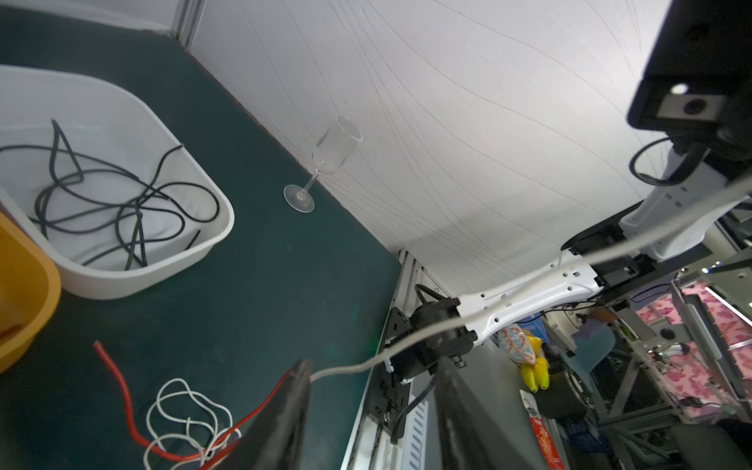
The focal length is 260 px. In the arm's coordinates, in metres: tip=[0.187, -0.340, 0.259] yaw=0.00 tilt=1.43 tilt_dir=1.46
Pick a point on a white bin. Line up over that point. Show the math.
White bin: pixel (220, 227)
Where the gripper would land: below the image
Gap right in the image ≈ -0.086 m
Gap up in the image ≈ 0.216 m
Image right, in the arm's axes = (cos(yaw), sin(yaw)) = (cos(0.00), sin(0.00)) = (1.000, 0.000)
Image up, in the arm's axes = (-sin(yaw), cos(yaw)) = (0.000, 1.000)
Move = gap right × image right + gap up × image up = -0.086 × (1.000, 0.000) + 0.216 × (0.000, 1.000) = (-0.086, 0.216) m
Target = tip + move = (0.187, -0.340) + (-0.086, 0.216) = (0.101, -0.124) m
Distance to move = √((-0.086)² + 0.216²) = 0.232 m
Lined up before the move (within 0.02 m)? 0.232 ≥ 0.02, so no
